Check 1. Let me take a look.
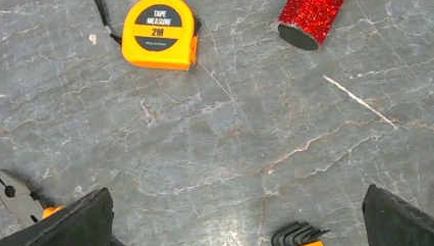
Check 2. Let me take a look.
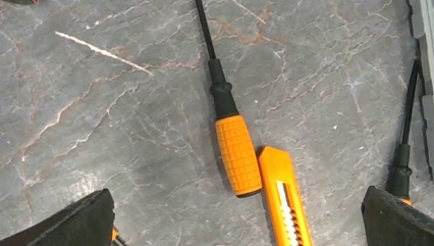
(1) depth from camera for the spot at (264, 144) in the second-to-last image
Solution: 34.5 cm
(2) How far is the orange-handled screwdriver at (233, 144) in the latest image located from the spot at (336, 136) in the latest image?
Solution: 8.4 cm
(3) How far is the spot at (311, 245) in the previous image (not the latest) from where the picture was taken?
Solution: 31.7 cm
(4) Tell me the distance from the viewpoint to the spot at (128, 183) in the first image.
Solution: 35.9 cm
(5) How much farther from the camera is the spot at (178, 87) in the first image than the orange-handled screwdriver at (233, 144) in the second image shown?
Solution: 7.1 cm
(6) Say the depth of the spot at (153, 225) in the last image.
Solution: 30.7 cm
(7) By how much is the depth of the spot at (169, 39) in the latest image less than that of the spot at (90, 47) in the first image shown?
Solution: 7.7 cm
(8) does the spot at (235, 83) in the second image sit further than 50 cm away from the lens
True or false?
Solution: False
